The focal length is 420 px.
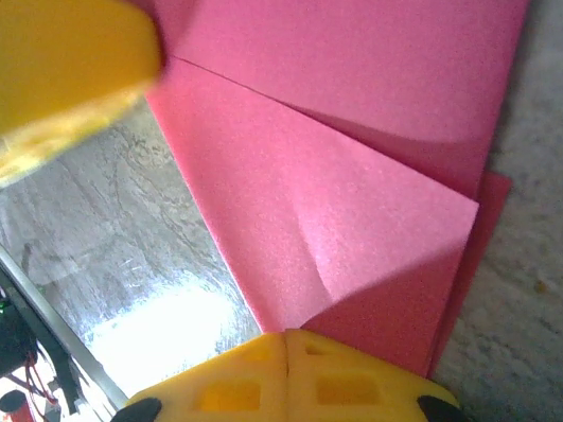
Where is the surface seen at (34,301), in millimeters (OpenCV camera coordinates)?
(-198, 73, 335)

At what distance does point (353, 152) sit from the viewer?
0.209ft

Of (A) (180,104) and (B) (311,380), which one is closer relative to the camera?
(B) (311,380)

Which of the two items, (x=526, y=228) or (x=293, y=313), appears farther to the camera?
(x=293, y=313)

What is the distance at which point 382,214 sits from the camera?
0.064 meters

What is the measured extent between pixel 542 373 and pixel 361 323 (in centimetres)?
2.9

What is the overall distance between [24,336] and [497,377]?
1.357 ft

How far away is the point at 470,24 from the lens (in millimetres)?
46

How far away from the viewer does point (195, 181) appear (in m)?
0.100

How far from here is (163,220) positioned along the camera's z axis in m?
0.121

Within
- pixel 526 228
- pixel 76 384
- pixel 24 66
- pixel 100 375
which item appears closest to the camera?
pixel 526 228

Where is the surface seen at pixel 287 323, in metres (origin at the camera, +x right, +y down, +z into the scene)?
(0.001, 0.025, 0.093)

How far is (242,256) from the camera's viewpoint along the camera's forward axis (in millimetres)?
96

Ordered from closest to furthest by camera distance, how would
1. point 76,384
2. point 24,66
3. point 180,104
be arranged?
point 24,66 < point 180,104 < point 76,384

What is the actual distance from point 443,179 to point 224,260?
62 mm

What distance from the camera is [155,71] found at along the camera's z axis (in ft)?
0.296

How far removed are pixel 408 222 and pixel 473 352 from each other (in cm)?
2.2

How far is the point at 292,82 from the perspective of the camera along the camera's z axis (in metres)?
0.068

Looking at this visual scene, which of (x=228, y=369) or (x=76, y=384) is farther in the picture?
(x=76, y=384)

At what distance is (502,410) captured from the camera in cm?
6.2

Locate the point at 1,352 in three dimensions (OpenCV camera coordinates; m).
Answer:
(-0.241, 0.122, 0.360)

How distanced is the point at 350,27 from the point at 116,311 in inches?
6.65

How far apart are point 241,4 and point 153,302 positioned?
0.112 metres
